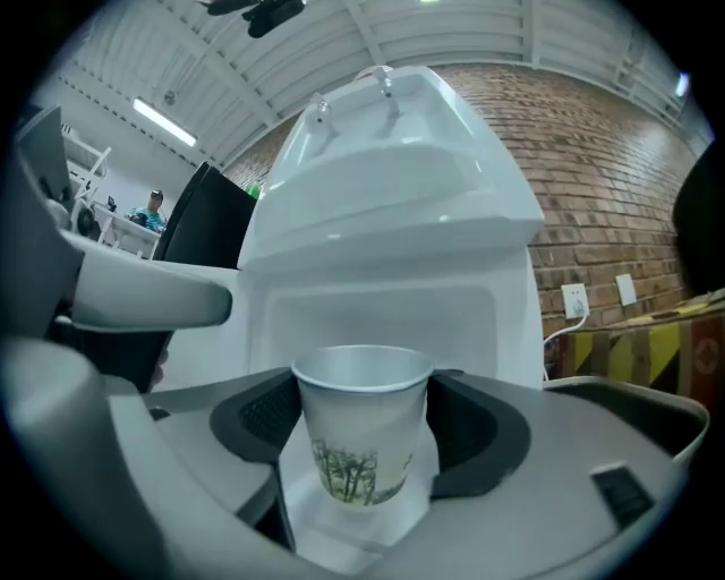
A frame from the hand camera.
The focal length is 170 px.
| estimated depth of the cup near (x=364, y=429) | 6 cm |
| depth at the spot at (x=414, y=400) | 6 cm |
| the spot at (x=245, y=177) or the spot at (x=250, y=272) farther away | the spot at (x=245, y=177) |
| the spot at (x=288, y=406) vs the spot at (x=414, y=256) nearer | the spot at (x=288, y=406) |
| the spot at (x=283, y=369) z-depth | 7 cm |
